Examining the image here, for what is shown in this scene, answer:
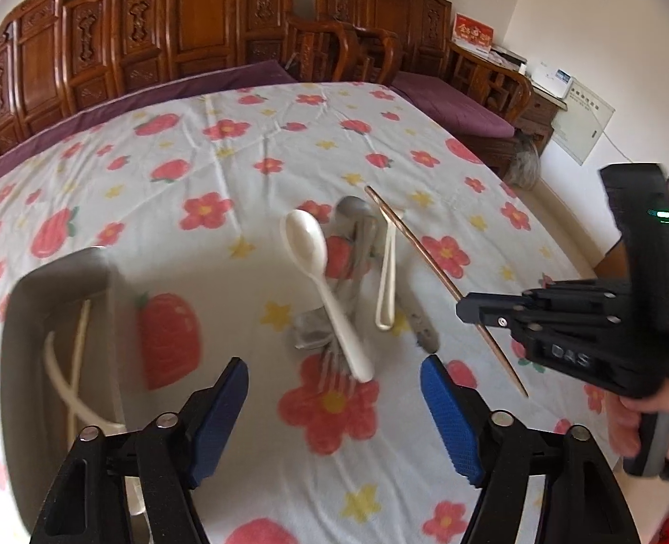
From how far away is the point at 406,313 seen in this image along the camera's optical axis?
0.23 meters

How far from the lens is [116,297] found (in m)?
0.15

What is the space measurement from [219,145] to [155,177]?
9.5 cm

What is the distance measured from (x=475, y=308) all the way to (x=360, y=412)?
10.5cm

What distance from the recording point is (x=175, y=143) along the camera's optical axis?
0.34 metres

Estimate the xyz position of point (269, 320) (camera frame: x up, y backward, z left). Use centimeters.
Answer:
(-3.6, -21.3, 4.8)

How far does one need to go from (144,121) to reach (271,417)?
19.69 inches

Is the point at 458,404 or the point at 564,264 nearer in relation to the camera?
the point at 458,404

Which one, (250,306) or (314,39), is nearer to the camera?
(250,306)

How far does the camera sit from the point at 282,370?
192mm

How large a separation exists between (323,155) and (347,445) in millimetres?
321

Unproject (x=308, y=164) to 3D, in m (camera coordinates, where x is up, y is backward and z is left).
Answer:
(0.129, -0.336, 0.031)

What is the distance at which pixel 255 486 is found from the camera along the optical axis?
5.62 inches

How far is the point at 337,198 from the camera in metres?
0.30

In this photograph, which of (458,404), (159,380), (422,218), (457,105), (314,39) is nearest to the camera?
(458,404)

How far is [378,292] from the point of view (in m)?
0.24

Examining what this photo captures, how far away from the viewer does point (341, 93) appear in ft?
1.68

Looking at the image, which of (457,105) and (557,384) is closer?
(557,384)

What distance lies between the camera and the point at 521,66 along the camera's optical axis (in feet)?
3.63

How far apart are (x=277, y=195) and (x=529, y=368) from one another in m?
0.30

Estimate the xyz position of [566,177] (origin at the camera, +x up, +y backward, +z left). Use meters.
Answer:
(0.561, -1.233, -1.319)

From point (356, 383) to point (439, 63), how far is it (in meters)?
1.56

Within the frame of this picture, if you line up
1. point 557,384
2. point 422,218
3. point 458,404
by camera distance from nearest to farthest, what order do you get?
point 458,404, point 557,384, point 422,218
